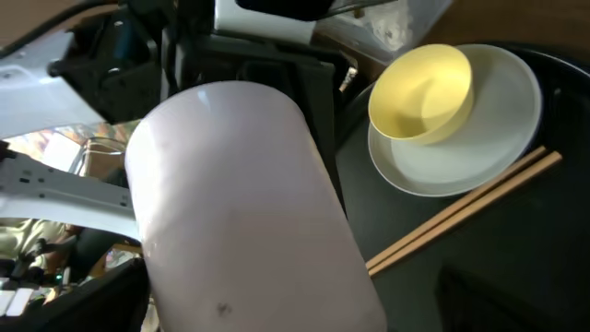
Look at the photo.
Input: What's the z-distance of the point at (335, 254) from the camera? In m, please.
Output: Maybe 0.078 m.
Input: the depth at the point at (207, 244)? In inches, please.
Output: It's 2.9 in away.
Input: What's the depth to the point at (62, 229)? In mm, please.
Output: It's 1685 mm away.
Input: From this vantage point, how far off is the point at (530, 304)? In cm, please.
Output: Maybe 25.6 cm.
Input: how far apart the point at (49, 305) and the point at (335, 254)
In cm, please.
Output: I'd say 6.5 cm.
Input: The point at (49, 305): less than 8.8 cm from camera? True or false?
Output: True
